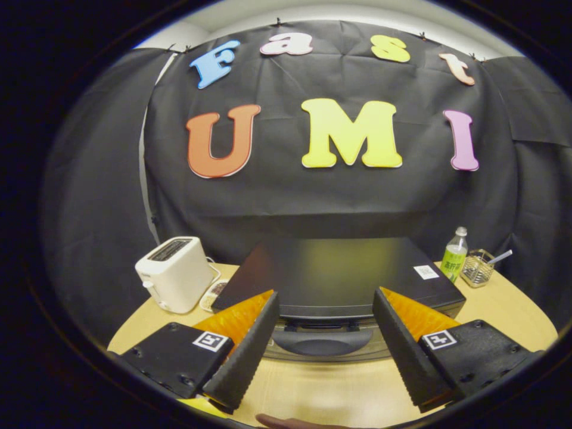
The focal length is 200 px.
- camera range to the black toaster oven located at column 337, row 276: 0.237 metres
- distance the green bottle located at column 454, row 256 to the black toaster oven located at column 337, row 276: 0.315 metres
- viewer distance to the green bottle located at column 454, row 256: 0.305 metres
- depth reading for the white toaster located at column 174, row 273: 0.367 metres
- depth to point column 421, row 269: 0.215 metres
